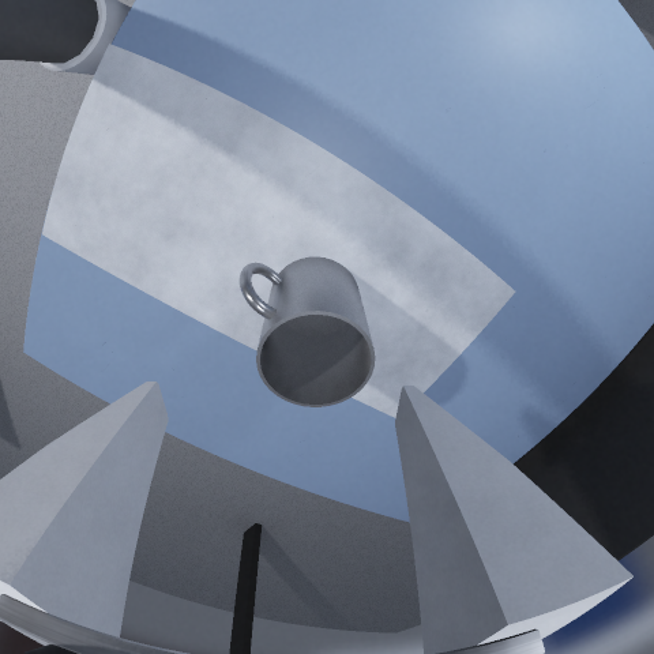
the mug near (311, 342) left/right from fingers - Right by 0.4 inches.
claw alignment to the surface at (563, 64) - Right by 10.2 inches / up by 7.3 inches.
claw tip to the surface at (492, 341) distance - 14.5 inches.
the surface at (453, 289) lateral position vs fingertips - Right by 6.3 inches.
